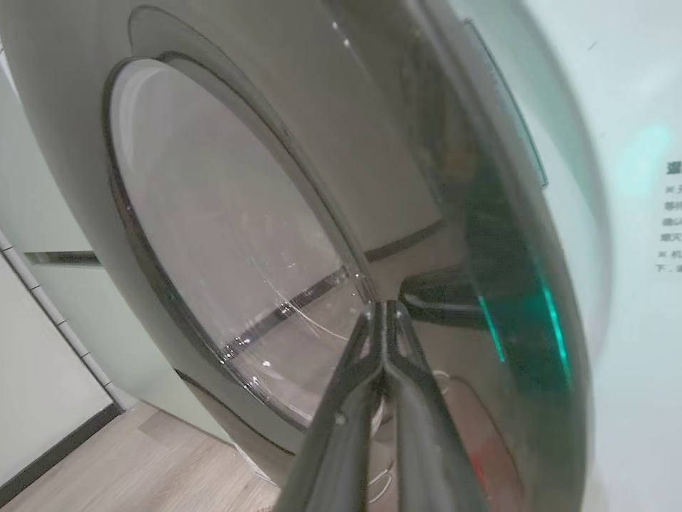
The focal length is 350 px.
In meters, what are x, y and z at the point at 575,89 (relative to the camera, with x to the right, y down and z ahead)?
(0.098, -0.070, 0.139)

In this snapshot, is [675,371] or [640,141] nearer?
[640,141]

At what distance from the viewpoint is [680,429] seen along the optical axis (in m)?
0.17

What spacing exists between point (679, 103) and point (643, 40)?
0.090 feet

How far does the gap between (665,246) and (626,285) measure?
0.083ft

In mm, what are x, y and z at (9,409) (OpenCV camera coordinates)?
(-829, 384, 895)

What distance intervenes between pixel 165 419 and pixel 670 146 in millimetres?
1133

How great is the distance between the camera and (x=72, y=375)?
1011 millimetres

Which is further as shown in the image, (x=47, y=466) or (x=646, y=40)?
(x=47, y=466)

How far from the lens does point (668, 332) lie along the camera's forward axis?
15.1 cm

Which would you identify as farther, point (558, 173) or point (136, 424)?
point (136, 424)

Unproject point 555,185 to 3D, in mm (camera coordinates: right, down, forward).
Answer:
(108, -36, 166)

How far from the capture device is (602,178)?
146 mm

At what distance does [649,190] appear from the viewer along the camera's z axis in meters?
0.13

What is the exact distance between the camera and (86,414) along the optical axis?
3.354 feet

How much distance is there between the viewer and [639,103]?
0.414ft

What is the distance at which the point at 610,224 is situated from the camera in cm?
15.1

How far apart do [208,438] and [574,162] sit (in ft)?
3.06

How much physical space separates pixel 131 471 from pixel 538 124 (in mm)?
1038

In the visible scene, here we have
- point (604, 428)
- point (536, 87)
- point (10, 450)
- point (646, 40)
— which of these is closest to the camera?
point (646, 40)

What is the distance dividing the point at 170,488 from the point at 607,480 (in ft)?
2.71

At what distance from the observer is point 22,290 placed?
0.95m

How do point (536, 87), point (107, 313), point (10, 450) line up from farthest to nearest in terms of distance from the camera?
point (10, 450) > point (107, 313) > point (536, 87)
